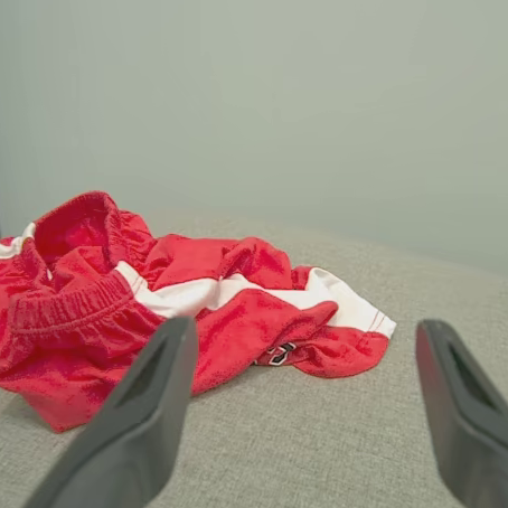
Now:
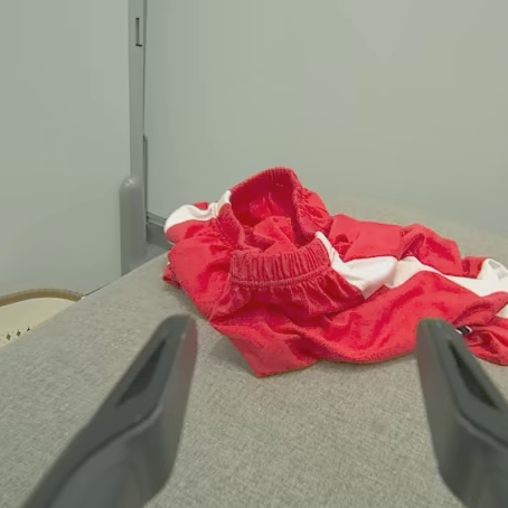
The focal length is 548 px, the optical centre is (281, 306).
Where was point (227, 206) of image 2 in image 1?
[29, 240]
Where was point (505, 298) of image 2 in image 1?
[330, 307]
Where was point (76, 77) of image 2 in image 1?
out of view
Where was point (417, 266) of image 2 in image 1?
[242, 284]
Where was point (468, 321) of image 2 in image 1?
[289, 338]
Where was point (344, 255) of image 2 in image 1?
[154, 283]
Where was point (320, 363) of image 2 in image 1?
hidden
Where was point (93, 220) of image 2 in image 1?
out of view
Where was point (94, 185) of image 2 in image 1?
out of view
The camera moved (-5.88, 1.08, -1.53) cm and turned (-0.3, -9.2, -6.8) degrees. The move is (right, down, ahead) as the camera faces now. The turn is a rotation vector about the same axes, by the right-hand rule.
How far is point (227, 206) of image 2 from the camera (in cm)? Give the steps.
Same point in image 1: (29, 240)
Lens distortion: small
With the camera's turn undone = (29, 240) rotated by (0.3, 9.2, 6.8) degrees = (138, 218)
Disparity in x = 138 − 227 = -89 px
Pixels from centre = 138 − 281 = -143 px
Depth = (focal length × move right − pixels from centre × move ahead) ÷ disparity = (548 × (-5.88) − (-143) × (-1.53)) ÷ (-89) = (-3222.24 − 218.79) ÷ (-89) = -3441.03 ÷ (-89) = 38.7 cm
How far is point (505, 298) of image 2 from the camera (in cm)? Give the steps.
Same point in image 1: (330, 307)
Lens distortion: small
With the camera's turn undone = (330, 307) rotated by (0.3, 9.2, 6.8) degrees = (420, 315)
Disparity in x = 420 − 505 = -85 px
Pixels from centre = 420 − 281 = 139 px
Depth = (focal length × move right − pixels from centre × move ahead) ÷ disparity = (548 × (-5.88) − 139 × (-1.53)) ÷ (-85) = (-3222.24 − (-212.67)) ÷ (-85) = -3009.57 ÷ (-85) = 35.4 cm
